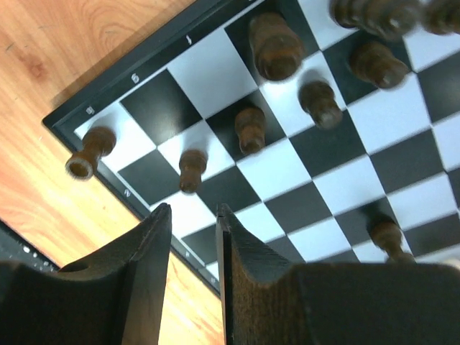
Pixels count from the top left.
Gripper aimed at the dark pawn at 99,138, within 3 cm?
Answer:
nope
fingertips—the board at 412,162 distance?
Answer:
12.1 cm
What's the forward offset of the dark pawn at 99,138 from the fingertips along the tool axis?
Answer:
3.7 cm
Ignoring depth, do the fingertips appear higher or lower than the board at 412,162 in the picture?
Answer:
lower
